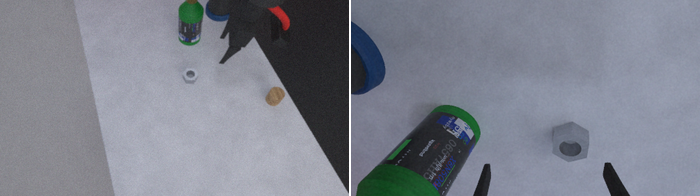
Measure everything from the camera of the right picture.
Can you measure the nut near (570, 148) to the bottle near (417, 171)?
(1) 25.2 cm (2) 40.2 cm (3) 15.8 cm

3

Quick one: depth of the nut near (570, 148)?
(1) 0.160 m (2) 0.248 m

2

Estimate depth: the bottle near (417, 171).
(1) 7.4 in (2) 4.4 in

1

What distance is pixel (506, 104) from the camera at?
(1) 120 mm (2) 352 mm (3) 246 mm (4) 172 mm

3

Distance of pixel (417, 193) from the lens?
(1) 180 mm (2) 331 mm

1

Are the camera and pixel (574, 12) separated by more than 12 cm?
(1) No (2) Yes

2

